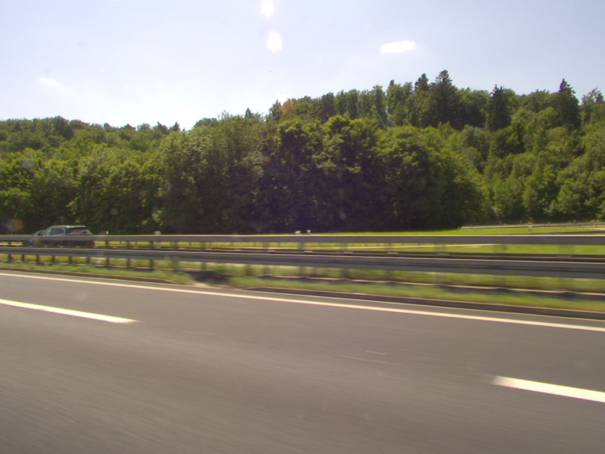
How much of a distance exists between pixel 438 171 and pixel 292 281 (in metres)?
50.3

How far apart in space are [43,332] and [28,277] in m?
10.7

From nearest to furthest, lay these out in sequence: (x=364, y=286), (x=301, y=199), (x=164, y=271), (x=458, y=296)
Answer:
(x=458, y=296) < (x=364, y=286) < (x=164, y=271) < (x=301, y=199)

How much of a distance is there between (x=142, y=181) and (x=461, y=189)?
4903 centimetres

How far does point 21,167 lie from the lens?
236 ft

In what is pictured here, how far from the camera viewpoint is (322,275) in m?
13.0

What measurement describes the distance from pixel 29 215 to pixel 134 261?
66.1 metres

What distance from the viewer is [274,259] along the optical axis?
13.1 metres

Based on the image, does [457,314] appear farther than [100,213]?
No

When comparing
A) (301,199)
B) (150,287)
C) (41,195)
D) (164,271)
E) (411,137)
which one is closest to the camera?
(150,287)

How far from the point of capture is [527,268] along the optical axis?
951 centimetres

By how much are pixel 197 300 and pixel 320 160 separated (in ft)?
148

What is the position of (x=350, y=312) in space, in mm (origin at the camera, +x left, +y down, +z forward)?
(-937, 1606, 8681)

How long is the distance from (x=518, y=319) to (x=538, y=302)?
1.14 m

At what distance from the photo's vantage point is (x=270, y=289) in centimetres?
1221

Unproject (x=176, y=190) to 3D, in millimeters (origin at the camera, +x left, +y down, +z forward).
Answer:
(16194, -4481, 57357)

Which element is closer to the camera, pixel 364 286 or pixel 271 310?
pixel 271 310

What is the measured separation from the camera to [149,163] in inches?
2457

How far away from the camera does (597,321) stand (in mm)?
8164

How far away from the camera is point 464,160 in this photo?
220 feet

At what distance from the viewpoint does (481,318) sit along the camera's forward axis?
26.8ft

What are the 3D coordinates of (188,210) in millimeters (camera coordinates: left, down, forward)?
(14546, -2044, 56893)

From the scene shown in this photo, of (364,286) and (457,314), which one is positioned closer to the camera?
(457,314)
